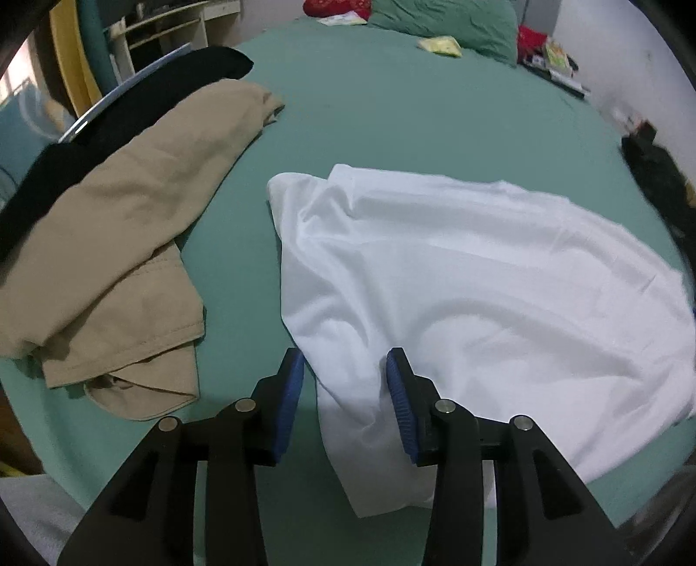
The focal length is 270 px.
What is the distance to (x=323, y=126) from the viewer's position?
0.711 ft

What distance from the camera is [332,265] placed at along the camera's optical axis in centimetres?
13.6

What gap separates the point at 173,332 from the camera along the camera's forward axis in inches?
4.50

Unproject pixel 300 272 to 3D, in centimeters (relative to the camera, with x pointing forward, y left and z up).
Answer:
(13.3, 2.3, 0.6)

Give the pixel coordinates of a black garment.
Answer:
(130, 109)

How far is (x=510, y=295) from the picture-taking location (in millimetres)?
135

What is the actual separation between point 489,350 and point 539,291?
0.06 m

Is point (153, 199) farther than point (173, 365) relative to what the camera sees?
Yes

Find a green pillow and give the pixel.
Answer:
(444, 21)

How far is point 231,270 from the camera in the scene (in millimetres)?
140

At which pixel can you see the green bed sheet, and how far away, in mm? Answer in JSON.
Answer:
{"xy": [391, 109], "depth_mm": 245}

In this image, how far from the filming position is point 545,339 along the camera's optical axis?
12.3 cm

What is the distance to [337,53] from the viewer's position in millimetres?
379

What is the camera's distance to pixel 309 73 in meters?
0.30

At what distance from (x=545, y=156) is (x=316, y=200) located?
0.30 metres

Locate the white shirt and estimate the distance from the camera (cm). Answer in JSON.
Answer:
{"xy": [456, 283], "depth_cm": 13.4}

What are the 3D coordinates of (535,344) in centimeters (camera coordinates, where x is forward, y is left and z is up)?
(12.4, -10.9, -3.5)

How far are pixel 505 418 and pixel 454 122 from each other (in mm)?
287

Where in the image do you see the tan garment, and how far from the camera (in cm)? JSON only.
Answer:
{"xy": [130, 226], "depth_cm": 11.4}

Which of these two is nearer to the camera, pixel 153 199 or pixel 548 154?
pixel 153 199

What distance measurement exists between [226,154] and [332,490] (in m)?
0.24

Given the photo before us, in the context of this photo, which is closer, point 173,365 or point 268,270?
point 173,365
